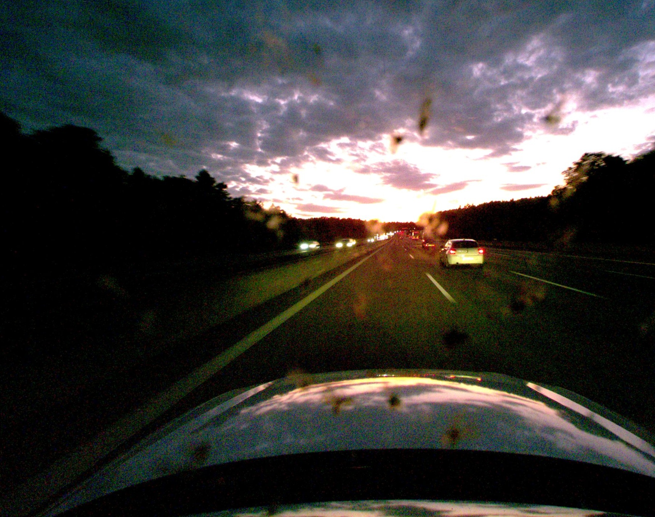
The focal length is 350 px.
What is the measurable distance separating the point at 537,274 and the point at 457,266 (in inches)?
185

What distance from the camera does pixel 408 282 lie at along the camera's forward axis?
1119cm

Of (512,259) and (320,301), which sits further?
(512,259)

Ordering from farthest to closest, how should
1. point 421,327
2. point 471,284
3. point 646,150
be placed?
1. point 646,150
2. point 471,284
3. point 421,327

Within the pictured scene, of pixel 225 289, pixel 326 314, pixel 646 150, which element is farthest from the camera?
pixel 646 150

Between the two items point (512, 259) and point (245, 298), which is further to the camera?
point (512, 259)

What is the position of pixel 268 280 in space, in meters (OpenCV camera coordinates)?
(-1.54, 0.57, 9.91)

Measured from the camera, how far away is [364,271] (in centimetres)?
1583

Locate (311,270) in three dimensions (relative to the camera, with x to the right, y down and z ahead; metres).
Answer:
(-0.61, 0.46, 14.49)

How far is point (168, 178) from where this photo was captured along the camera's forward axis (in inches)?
3212

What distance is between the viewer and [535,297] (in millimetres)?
7649

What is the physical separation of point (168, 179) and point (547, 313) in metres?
86.5

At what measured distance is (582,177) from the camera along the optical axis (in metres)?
51.1

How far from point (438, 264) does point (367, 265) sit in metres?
3.82

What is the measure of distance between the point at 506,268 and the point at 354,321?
1119 centimetres

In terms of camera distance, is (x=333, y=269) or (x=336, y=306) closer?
(x=336, y=306)

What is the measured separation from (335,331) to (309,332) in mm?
413

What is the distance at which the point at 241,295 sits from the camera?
8.21m

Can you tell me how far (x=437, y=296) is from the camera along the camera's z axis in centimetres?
854

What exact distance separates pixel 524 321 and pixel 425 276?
7.36 m

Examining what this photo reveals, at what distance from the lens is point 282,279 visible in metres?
11.0

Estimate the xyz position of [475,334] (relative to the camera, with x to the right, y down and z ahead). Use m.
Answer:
(2.21, 1.14, 5.06)

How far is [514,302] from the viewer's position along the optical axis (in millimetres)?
7348
